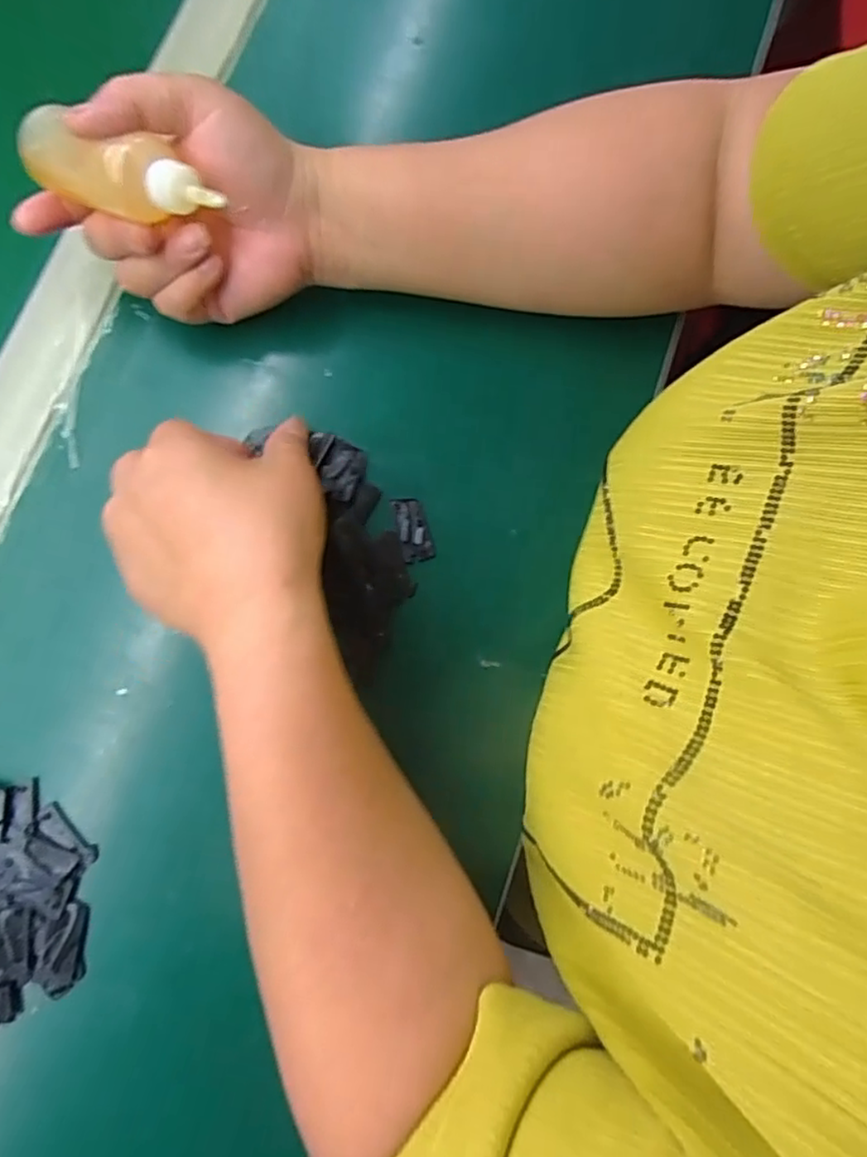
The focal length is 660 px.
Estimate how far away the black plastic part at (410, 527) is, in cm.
34.5
